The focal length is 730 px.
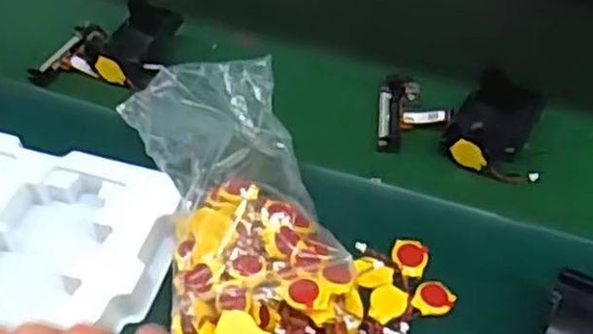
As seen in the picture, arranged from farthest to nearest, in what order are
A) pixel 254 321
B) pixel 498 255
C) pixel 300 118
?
pixel 300 118 → pixel 498 255 → pixel 254 321

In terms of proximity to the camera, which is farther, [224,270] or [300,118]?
[300,118]

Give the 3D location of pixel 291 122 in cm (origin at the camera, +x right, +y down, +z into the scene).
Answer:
(-0.5, -3.9, 63.4)

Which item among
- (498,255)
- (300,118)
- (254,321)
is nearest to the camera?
(254,321)

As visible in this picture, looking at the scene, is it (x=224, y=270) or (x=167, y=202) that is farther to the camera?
(x=167, y=202)

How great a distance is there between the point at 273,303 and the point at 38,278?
135 millimetres

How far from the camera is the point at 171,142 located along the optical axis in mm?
435

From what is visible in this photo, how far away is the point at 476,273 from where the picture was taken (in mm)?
417

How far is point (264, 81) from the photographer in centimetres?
43.4

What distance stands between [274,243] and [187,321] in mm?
63

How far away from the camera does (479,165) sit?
1.572ft

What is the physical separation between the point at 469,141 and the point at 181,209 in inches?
7.48

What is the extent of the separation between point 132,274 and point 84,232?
0.048 metres

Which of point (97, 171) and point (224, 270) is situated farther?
point (97, 171)

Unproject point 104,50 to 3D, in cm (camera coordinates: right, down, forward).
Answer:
(-13.8, -8.4, 52.0)

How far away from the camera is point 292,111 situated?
0.634 metres

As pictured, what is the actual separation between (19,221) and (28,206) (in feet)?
0.038

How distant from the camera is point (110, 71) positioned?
53.8cm

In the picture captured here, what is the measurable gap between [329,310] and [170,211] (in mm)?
114

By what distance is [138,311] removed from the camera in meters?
0.397

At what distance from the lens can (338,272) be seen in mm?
393

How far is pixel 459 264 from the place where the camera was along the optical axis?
423 mm

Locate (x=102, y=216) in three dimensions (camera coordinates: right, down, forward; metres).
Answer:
(-0.114, 0.029, 0.424)
